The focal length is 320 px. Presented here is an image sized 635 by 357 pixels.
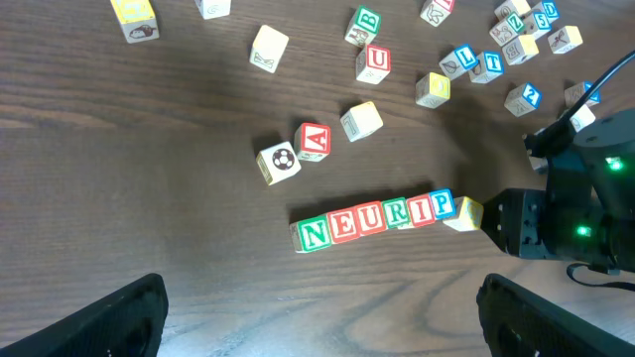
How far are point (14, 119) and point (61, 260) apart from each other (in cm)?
12.5

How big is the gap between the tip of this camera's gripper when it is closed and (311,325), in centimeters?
24.0

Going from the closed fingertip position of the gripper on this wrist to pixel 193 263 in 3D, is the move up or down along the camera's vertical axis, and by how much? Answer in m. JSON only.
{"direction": "down", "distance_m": 0.042}

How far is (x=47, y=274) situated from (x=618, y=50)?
90.2 centimetres

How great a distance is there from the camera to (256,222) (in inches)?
12.33

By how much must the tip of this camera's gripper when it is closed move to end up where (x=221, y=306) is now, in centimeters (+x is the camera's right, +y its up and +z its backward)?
(-8.7, -8.1, -19.2)

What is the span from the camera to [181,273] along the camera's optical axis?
0.927 feet

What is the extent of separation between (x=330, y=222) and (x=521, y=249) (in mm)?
178

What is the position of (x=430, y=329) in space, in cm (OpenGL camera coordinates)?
(12.0, -16.5, -35.0)

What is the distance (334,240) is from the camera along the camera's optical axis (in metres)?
0.304

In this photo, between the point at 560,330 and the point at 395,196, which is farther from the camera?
the point at 395,196

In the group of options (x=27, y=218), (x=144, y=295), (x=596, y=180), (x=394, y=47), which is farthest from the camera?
(x=394, y=47)

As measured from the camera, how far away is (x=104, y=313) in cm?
7.2

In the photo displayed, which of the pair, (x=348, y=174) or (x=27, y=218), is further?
(x=348, y=174)

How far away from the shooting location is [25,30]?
0.928 feet

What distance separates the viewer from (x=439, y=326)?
0.354 m

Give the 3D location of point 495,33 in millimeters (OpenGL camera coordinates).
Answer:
(264, 219, -480)

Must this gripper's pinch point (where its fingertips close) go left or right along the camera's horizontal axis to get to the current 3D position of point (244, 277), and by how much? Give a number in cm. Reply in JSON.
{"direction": "left", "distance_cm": 6.9}

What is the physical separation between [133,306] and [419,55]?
1.439ft

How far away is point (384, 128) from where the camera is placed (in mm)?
385

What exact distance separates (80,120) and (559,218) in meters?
0.435

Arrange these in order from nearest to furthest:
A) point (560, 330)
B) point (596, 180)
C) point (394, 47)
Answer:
point (560, 330) → point (596, 180) → point (394, 47)

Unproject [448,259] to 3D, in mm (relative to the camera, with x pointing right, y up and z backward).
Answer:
(151, -94, -376)

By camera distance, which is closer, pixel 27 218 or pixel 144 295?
pixel 144 295

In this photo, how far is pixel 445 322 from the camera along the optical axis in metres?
0.358

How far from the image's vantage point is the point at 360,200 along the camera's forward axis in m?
0.355

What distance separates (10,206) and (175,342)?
17.0 centimetres
